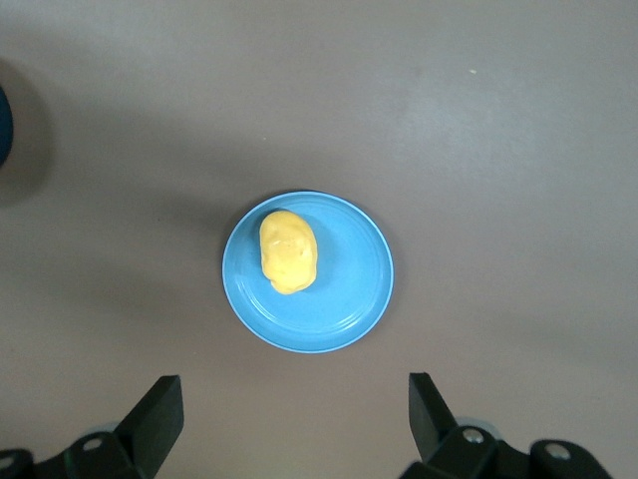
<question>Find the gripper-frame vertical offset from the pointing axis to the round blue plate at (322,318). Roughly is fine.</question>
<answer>Down 7 cm.</answer>
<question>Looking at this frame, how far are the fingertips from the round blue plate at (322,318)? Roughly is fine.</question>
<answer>Roughly 31 cm.</answer>
